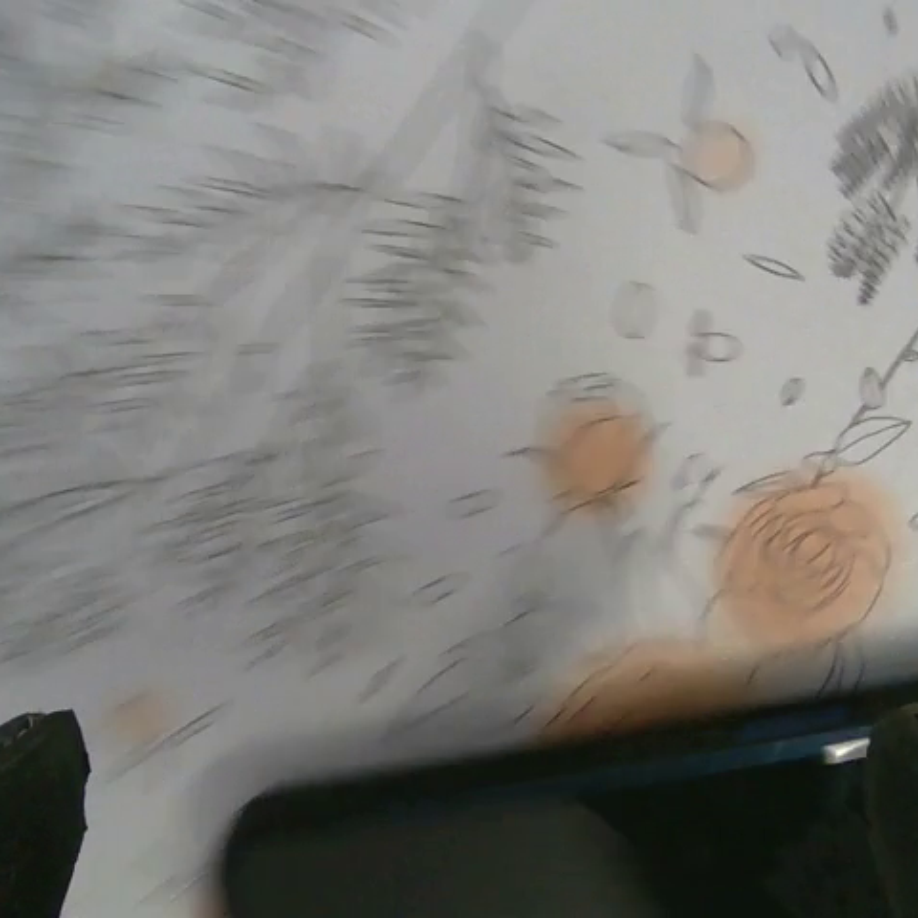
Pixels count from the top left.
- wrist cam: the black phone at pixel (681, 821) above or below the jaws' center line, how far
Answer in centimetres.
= 4 down
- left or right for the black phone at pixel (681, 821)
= right
